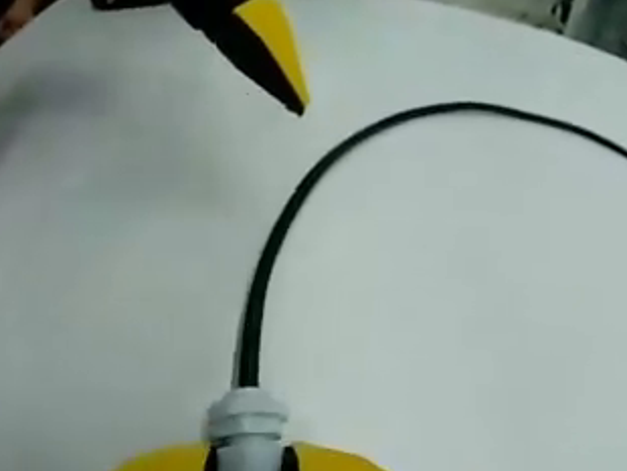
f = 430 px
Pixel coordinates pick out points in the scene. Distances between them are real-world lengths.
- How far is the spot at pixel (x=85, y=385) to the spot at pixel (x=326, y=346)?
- 84mm.
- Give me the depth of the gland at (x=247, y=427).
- 102mm.
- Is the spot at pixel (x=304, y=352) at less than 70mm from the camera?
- No.
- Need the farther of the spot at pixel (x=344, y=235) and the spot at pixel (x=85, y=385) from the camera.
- The spot at pixel (x=344, y=235).
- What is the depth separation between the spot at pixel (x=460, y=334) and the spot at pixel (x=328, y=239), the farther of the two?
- 25mm.
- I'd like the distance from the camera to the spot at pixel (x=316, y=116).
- 252mm.
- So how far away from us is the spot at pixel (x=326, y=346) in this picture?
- 147mm.
